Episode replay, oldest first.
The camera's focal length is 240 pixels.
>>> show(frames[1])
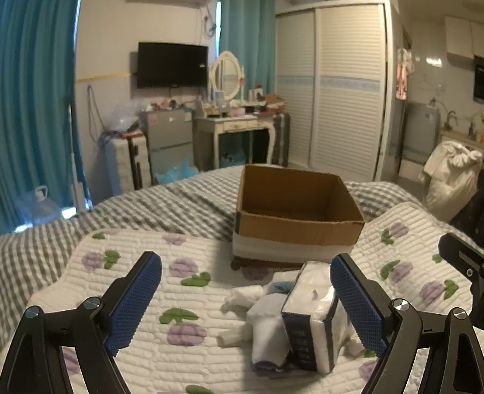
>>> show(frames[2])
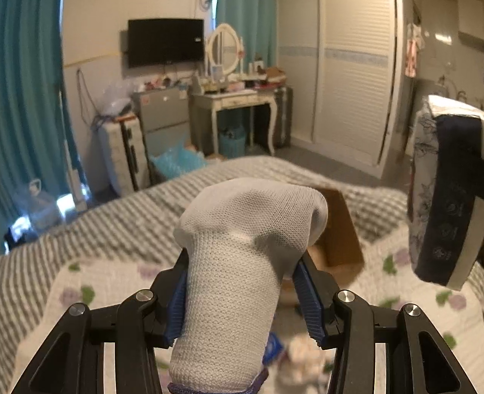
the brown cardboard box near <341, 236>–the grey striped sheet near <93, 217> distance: 528 mm
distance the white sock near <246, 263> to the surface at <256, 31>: 2750 mm
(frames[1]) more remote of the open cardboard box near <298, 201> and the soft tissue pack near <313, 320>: the open cardboard box
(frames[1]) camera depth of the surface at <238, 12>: 2031 mm
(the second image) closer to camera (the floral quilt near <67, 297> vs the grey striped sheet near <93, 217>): the floral quilt
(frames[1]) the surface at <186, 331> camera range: 268 mm
